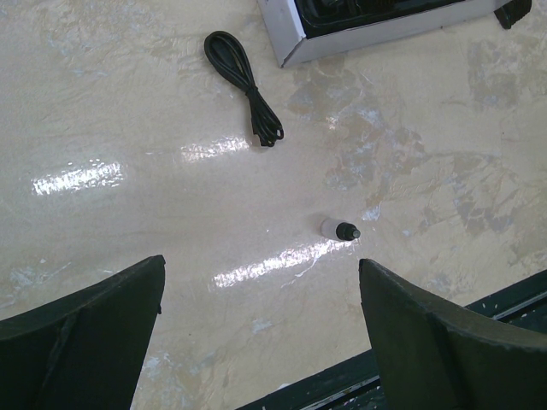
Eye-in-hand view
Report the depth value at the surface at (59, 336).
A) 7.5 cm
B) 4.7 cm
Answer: A
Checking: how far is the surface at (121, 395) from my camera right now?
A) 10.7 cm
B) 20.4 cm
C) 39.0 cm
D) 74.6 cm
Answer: A
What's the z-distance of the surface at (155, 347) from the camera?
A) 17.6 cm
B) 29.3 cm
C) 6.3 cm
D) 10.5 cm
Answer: B
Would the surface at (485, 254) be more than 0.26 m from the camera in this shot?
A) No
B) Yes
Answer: B
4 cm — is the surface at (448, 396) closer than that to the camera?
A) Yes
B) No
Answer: B
